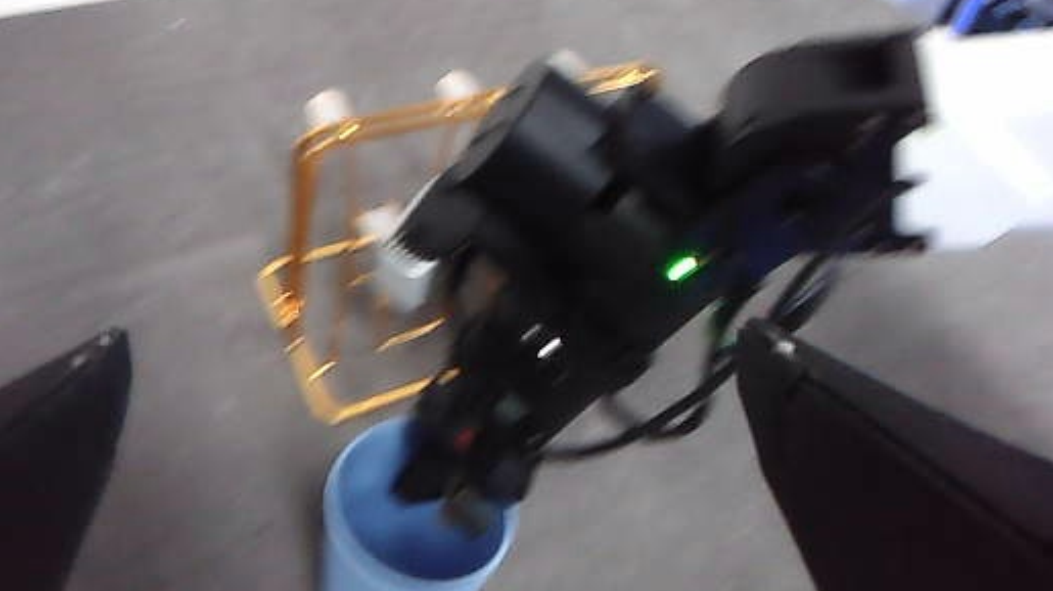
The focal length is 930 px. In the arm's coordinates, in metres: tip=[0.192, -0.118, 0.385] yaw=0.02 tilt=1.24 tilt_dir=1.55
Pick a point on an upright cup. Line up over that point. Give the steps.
Upright cup: at (401, 585)
Spot straight below the gripper: below the image
Error right in the image ≈ 0.019 m
Error up in the image ≈ 0.098 m
Image right, in the arm's axes = (cos(yaw), sin(yaw)) = (cos(0.02), sin(0.02)) = (1.000, 0.020)
Image up, in the arm's axes = (-sin(yaw), cos(yaw)) = (-0.020, 1.000)
Move = error right × image right + error up × image up = 0.019 × (1.000, 0.020) + 0.098 × (-0.020, 1.000) = (0.017, 0.098) m
Target = tip + move = (0.192, -0.118) + (0.017, 0.098) = (0.209, -0.020) m
Distance to move = √(0.017² + 0.098²) = 0.099 m
Lined up before the move (within 0.02 m)? 0.099 ≥ 0.02, so no
